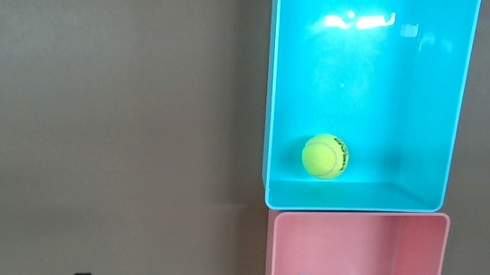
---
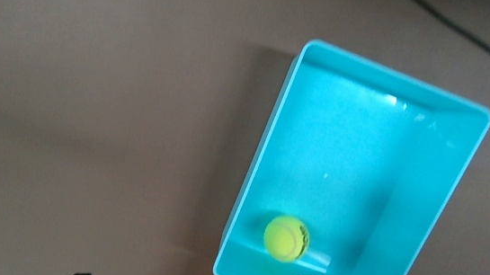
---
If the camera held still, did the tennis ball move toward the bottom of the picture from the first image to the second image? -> yes
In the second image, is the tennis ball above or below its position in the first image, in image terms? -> below
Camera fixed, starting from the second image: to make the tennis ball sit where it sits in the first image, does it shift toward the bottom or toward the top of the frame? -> toward the top
